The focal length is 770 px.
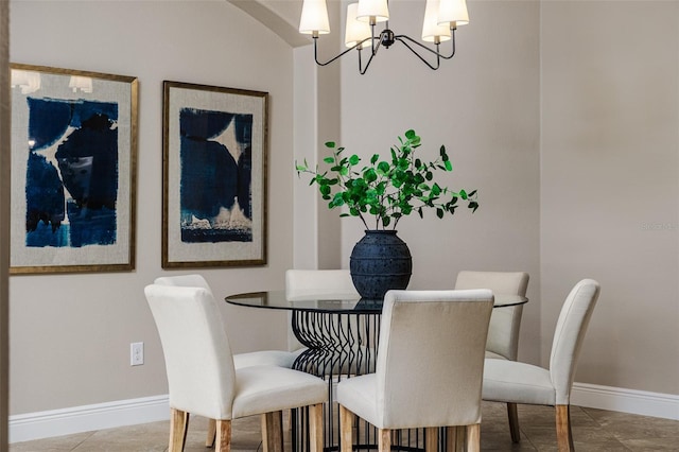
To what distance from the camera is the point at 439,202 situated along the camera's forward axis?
4.92 meters

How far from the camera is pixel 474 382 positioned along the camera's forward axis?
2.69m

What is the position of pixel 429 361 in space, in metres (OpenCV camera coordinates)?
(0.30, 0.46, 2.60)

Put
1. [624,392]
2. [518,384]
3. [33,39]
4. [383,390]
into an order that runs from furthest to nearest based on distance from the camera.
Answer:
[624,392] > [33,39] > [518,384] > [383,390]

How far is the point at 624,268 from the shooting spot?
4.62 metres

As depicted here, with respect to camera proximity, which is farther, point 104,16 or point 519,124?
point 519,124

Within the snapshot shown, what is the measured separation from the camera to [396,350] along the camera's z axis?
2.57 meters

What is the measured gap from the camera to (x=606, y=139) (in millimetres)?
4707

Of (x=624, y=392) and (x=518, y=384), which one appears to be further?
(x=624, y=392)

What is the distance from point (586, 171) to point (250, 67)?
216 cm

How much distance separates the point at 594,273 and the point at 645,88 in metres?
1.14

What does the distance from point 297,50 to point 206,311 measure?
2.50 m

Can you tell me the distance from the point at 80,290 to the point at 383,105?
2101 millimetres

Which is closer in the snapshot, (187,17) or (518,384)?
(518,384)

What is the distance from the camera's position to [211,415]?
9.00ft

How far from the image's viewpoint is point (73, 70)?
154 inches

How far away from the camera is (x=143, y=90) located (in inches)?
164

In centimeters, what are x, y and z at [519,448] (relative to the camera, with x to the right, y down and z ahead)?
(88, 109, 378)

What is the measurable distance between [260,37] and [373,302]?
2188 millimetres

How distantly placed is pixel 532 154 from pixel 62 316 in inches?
120

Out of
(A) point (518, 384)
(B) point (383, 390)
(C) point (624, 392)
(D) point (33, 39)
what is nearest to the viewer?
(B) point (383, 390)

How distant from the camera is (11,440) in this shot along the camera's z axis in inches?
147

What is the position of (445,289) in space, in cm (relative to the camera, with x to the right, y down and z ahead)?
(65, 39, 477)
